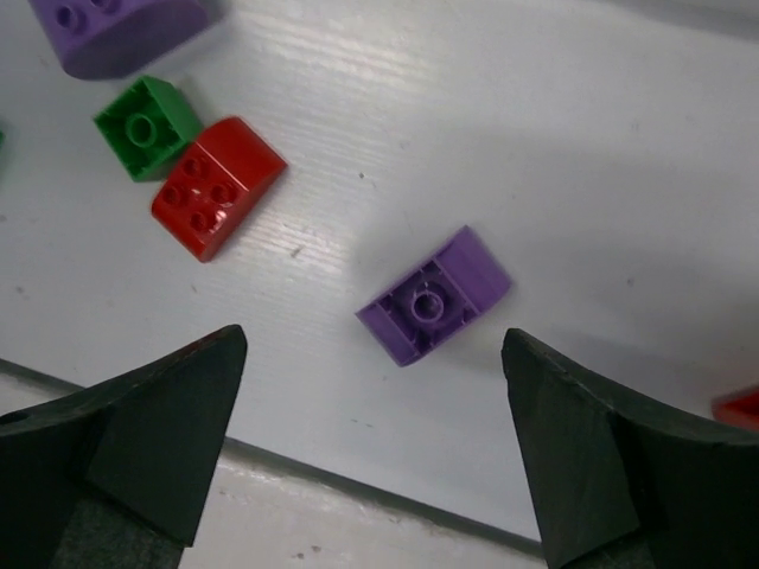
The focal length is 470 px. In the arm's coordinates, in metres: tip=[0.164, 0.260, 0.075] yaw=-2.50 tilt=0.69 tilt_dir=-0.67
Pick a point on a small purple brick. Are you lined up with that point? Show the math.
Small purple brick: pixel (457, 285)
Where the gripper would land if it went straight down: (406, 296)
Error right in the image ≈ 0.023 m
Error up in the image ≈ 0.008 m
Image right, in the arm's axes = (cos(yaw), sin(yaw)) = (cos(-2.50), sin(-2.50)) = (-0.801, -0.598)
Image up, in the arm's axes = (-sin(yaw), cos(yaw)) = (0.598, -0.801)
Move = error right · image right + error up · image up = 0.023 · (-0.801, -0.598) + 0.008 · (0.598, -0.801) = (-0.014, -0.020) m
Target = tip + move = (0.164, 0.260) + (-0.014, -0.020) = (0.150, 0.240) m
Distance to move = √((-0.014)² + (-0.020)²) = 0.024 m
Lined up (within 0.02 m)? 0.024 ≥ 0.02, so no
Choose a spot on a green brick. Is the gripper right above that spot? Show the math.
Green brick: pixel (148, 125)
Where the gripper would land if it went straight down: (406, 296)
Error right in the image ≈ -0.109 m
Error up in the image ≈ 0.074 m
Image right, in the arm's axes = (cos(yaw), sin(yaw)) = (cos(-2.50), sin(-2.50)) = (-0.801, -0.598)
Image up, in the arm's axes = (-sin(yaw), cos(yaw)) = (0.598, -0.801)
Move = error right · image right + error up · image up = -0.109 · (-0.801, -0.598) + 0.074 · (0.598, -0.801) = (0.132, 0.006) m
Target = tip + move = (0.164, 0.260) + (0.132, 0.006) = (0.296, 0.266) m
Distance to move = √(0.132² + 0.006²) = 0.132 m
Lined up (within 0.02 m)? 0.132 ≥ 0.02, so no
